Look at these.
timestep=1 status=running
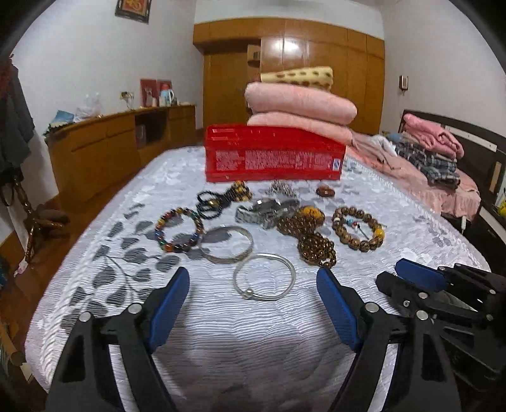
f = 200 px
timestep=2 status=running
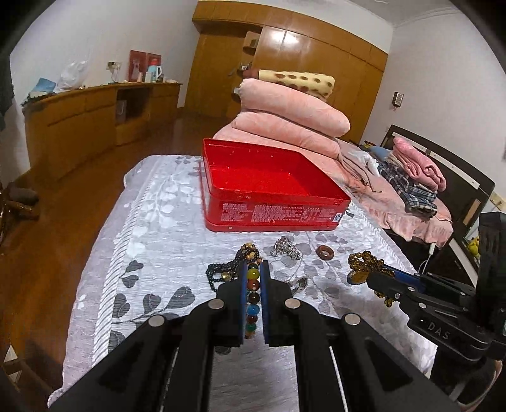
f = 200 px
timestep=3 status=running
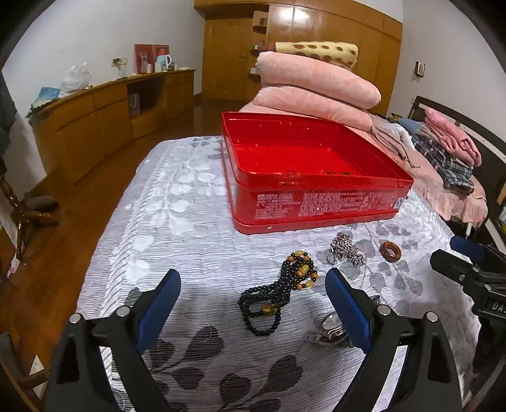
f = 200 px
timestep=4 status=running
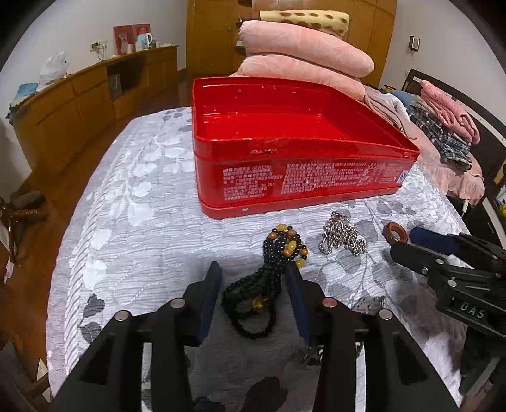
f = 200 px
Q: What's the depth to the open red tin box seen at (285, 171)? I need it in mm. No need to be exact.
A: about 131 mm
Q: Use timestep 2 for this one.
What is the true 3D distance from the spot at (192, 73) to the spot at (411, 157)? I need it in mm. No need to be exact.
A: about 3948 mm
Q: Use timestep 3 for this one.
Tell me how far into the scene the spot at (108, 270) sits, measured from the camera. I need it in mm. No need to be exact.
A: about 138 mm
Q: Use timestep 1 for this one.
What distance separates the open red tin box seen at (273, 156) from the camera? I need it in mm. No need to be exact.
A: about 287 mm
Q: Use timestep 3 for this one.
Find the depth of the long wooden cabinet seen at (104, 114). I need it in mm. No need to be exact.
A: about 994 mm
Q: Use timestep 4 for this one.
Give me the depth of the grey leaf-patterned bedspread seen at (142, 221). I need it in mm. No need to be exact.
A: about 142 mm
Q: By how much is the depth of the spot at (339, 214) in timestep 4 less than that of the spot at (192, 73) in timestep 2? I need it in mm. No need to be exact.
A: 2848 mm
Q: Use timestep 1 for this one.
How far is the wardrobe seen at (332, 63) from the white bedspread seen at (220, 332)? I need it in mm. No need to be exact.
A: about 3775 mm
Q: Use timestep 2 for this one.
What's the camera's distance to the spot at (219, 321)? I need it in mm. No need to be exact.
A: about 71 mm
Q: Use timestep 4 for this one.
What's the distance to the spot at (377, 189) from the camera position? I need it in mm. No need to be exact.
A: about 181 mm
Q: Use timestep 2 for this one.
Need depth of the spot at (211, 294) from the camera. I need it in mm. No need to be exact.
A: about 188 mm
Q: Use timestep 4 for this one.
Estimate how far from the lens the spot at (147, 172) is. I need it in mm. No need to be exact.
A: about 181 mm
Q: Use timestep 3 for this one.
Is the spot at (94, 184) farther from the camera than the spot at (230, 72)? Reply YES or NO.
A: NO
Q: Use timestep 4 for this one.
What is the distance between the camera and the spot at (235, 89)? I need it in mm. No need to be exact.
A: about 264 mm
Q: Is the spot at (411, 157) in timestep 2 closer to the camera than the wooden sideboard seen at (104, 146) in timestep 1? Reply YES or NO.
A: YES
